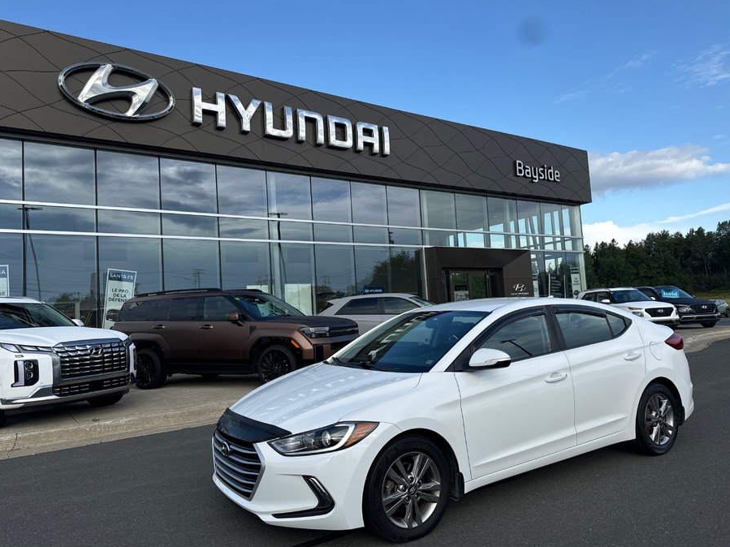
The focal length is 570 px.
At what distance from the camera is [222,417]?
4.24 metres

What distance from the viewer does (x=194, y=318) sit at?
10951 mm

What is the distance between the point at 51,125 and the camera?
564 inches

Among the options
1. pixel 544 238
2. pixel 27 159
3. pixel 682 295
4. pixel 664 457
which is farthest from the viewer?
pixel 544 238

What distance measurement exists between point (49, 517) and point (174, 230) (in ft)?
42.4

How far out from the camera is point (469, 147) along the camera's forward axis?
23858 millimetres

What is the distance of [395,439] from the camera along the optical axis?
360 centimetres

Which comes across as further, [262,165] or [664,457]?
[262,165]

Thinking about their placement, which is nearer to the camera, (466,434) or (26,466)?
(466,434)

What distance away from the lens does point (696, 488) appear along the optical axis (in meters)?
4.35

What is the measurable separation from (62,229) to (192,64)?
5.98 meters

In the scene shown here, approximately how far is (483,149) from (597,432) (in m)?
21.0

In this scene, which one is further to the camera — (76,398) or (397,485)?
(76,398)

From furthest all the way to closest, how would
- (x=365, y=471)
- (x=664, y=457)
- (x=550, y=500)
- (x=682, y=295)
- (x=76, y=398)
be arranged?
1. (x=682, y=295)
2. (x=76, y=398)
3. (x=664, y=457)
4. (x=550, y=500)
5. (x=365, y=471)

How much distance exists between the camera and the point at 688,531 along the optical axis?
11.8 ft

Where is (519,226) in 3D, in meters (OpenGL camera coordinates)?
(7.00, 2.16, -26.02)

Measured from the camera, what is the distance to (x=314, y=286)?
19186mm

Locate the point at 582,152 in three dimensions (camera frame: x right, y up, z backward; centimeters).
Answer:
(1101, 614, -2899)

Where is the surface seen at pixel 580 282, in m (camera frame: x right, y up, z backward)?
(10.62, -0.42, -28.21)

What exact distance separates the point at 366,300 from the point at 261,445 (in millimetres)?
11035

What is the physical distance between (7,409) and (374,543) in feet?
19.2

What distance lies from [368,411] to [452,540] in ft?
3.23

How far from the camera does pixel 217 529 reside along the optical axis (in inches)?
157
